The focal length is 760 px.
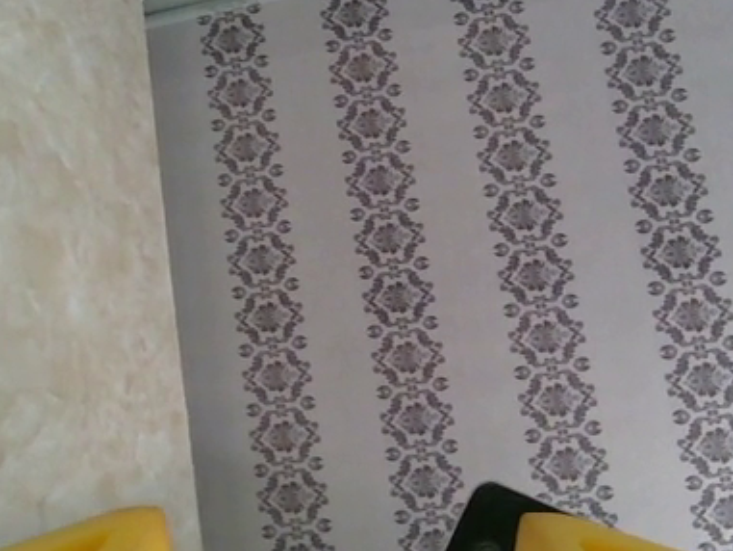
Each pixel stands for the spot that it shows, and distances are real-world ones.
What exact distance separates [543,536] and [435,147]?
2.290 ft

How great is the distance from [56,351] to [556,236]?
0.468 meters

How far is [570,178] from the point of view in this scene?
0.741 metres

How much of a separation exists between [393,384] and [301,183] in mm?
223

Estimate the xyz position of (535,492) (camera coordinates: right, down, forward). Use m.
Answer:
(0.158, 0.202, 0.714)

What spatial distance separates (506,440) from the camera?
0.722m

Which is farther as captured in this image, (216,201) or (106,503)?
(216,201)

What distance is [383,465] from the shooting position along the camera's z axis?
73.4 cm

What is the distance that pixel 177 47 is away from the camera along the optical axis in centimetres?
81.0

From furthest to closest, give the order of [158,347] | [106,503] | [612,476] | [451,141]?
[451,141] → [612,476] → [158,347] → [106,503]

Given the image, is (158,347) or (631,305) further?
(631,305)

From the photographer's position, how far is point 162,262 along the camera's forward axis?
69.7 cm

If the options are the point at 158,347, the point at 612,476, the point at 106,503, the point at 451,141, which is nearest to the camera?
the point at 106,503

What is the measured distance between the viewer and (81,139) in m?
0.573

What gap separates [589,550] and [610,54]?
2.432ft

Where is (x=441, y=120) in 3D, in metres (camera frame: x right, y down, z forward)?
(0.075, -0.156, 0.765)

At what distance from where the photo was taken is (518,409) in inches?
28.52

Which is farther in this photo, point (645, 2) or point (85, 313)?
point (645, 2)

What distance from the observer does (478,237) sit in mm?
748

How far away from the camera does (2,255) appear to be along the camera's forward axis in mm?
445

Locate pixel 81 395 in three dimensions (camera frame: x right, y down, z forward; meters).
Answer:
(-0.196, 0.083, 0.513)

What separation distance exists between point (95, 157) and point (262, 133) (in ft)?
0.754

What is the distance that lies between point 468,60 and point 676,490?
0.455 metres
